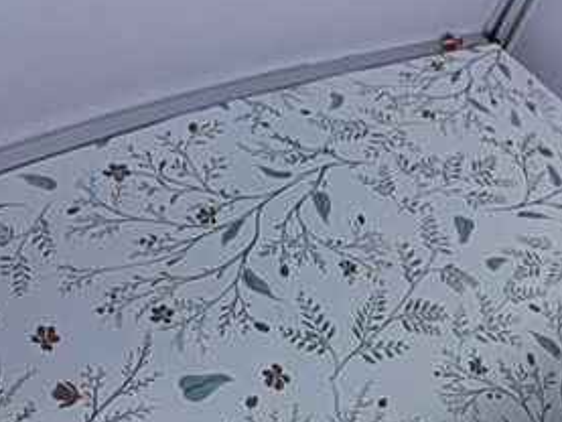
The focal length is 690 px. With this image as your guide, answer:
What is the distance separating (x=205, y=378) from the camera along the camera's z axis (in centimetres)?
40.1

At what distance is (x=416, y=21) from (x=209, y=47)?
264mm

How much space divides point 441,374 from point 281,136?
23.4 cm

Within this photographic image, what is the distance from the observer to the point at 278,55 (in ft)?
2.099

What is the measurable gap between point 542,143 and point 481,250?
0.194 m

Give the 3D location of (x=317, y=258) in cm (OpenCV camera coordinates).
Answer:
(2.6, 3.3, 48.5)

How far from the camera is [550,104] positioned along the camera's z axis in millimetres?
714

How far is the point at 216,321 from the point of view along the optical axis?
430mm

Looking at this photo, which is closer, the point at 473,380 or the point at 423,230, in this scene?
the point at 473,380

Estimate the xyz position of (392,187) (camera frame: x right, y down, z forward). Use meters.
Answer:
(0.090, -0.019, 0.553)

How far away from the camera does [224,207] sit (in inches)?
19.60

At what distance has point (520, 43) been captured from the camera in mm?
819

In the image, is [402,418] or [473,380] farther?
[473,380]

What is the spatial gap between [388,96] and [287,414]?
0.348 m

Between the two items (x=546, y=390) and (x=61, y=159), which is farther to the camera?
(x=61, y=159)

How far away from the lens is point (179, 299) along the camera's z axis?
0.435 meters

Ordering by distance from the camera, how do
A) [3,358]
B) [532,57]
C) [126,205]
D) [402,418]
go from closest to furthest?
[3,358]
[402,418]
[126,205]
[532,57]

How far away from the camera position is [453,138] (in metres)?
0.620

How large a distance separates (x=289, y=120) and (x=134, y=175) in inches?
5.81

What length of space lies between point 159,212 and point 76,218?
0.192 ft

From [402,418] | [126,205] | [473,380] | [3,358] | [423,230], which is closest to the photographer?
[3,358]

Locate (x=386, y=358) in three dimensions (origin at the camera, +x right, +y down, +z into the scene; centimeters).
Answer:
(6.8, 9.5, 43.9)

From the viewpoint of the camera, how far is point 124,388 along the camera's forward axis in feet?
1.260
